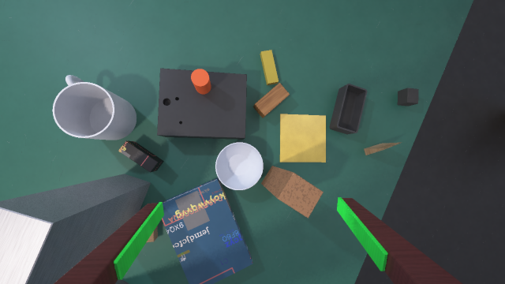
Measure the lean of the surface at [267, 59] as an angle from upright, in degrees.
About 89 degrees
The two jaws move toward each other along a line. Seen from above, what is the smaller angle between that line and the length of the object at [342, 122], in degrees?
About 73 degrees
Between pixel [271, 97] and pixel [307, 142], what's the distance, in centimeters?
About 12.9 centimetres
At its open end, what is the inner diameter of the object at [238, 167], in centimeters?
About 8.9 centimetres
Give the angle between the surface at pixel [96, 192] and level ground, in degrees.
About 90 degrees
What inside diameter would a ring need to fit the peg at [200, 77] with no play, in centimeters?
About 2.9 centimetres
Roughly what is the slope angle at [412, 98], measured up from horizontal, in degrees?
About 2 degrees
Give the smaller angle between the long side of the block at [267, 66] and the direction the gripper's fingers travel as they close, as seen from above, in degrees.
About 79 degrees
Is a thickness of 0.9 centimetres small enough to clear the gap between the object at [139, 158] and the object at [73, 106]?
Yes
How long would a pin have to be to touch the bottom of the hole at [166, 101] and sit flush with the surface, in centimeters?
About 1.2 centimetres
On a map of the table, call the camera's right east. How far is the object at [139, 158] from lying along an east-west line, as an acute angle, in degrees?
About 35 degrees
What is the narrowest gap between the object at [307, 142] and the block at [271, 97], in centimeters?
About 1.8 centimetres
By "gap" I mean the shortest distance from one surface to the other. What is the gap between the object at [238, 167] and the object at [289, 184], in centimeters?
About 1.7 centimetres
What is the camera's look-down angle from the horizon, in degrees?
About 82 degrees
